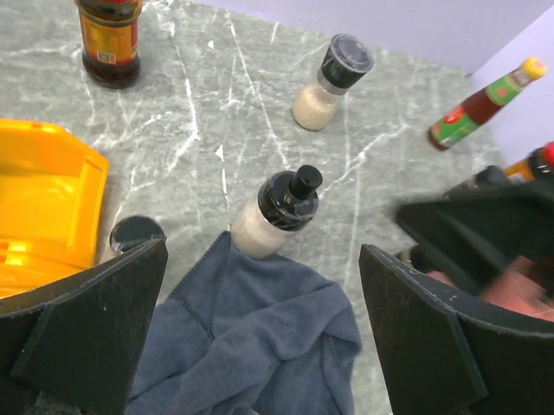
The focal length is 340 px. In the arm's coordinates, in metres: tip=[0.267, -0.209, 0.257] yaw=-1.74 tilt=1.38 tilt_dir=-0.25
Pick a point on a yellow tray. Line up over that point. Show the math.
Yellow tray: at (53, 175)
Where the gripper would land: (182, 322)
Error right in the picture: about -0.153 m
Error up in the picture: about 0.142 m
Picture right, in the arm's axes = (cos(yaw), sin(yaw)) = (cos(-1.74), sin(-1.74)) = (-0.168, -0.986)
Picture up, in the arm's axes = (-sin(yaw), cos(yaw)) = (0.986, -0.168)
Move = error right * picture right + error up * picture up = -0.153 * (-0.168, -0.986) + 0.142 * (0.986, -0.168) = (0.166, 0.127) m
New position = tip + move = (0.267, -0.209) + (0.166, 0.127) = (0.433, -0.082) m
Distance to move = sqrt(0.166^2 + 0.127^2) = 0.209 m
Lined up to begin with (within 0.02 m)? 0.209 >= 0.02, so no
